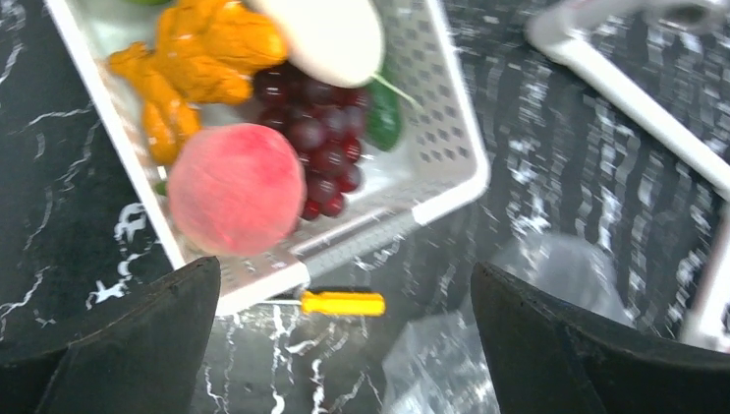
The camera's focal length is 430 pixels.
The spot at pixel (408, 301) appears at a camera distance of 0.373 meters.
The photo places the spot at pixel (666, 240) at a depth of 0.511 meters.
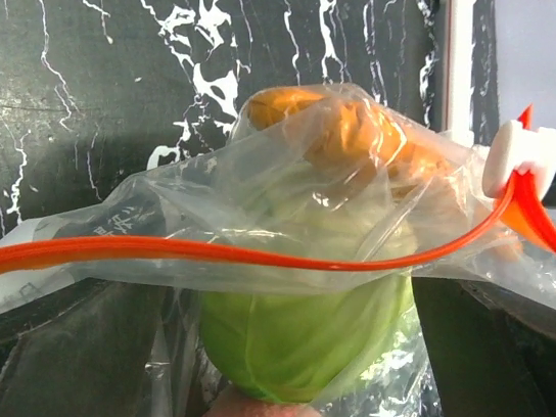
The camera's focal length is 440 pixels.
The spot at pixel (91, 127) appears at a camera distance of 0.168 meters.
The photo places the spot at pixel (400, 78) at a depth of 0.360 meters.
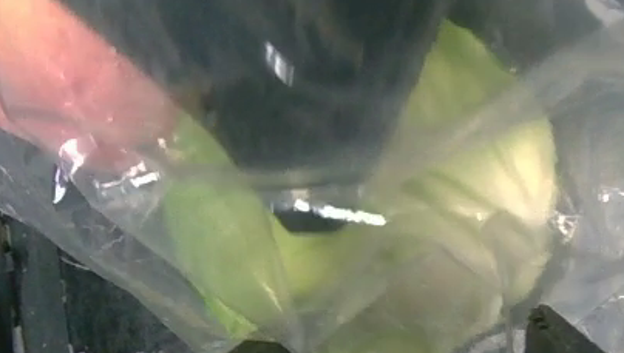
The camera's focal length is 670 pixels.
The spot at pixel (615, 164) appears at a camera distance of 0.198 meters.
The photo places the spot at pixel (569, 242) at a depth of 0.201 meters.
